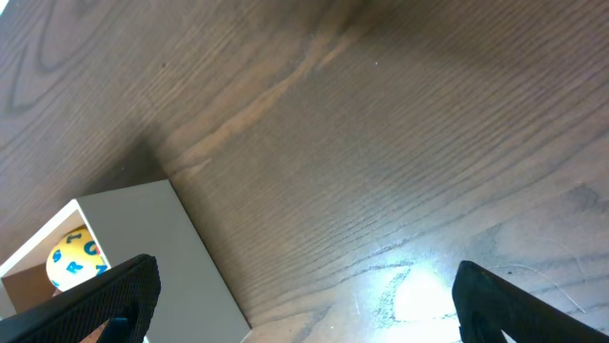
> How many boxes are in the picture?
One box
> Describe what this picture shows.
A dark wooden surface with a bright light reflection, an open grey-white box at the lower left holding a yellow and white round object, and two black gripper fingers at the bottom edge.
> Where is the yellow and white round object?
Inside the box
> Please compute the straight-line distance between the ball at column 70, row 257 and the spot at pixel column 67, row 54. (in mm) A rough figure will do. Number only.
254
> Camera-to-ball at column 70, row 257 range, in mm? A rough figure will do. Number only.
286
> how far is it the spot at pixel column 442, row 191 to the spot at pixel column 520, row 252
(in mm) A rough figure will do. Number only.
69
